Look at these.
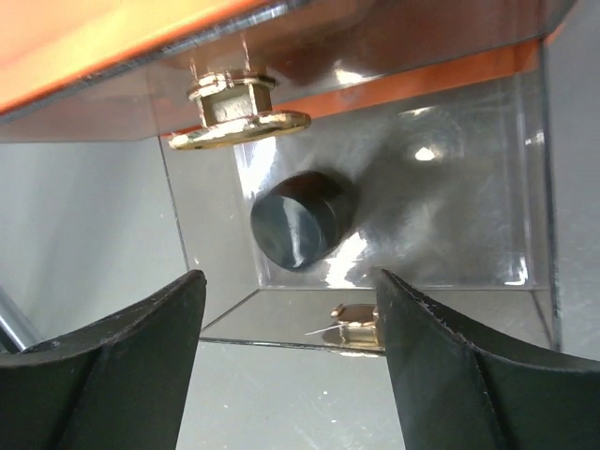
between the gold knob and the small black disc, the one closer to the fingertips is the small black disc.
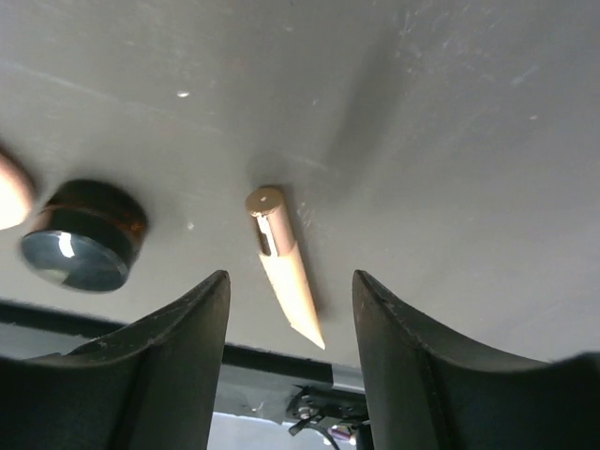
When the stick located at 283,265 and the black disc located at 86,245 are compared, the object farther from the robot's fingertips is the black disc.
